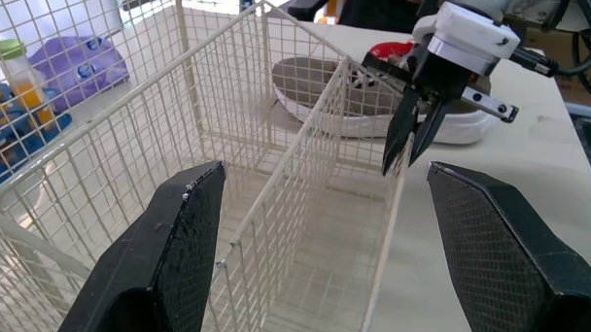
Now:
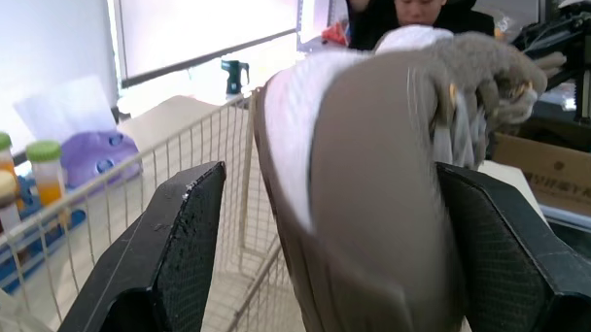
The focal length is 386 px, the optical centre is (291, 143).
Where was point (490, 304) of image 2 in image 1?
on the gripper
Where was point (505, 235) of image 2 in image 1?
on the gripper
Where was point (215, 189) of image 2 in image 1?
on the gripper
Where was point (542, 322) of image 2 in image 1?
on the gripper
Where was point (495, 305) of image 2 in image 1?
on the gripper
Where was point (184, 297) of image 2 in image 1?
on the gripper
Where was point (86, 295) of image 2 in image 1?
on the gripper
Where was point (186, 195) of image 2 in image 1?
on the gripper
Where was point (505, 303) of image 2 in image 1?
on the gripper
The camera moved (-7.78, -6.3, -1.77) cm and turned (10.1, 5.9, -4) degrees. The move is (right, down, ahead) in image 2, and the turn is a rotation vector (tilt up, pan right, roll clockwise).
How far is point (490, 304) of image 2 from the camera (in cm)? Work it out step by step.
Same point in image 1: it moves with the camera, so can't triangulate
Depth ≈ 7.0 cm
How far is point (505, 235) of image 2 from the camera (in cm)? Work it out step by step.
Same point in image 1: it moves with the camera, so can't triangulate
Depth ≈ 6.6 cm
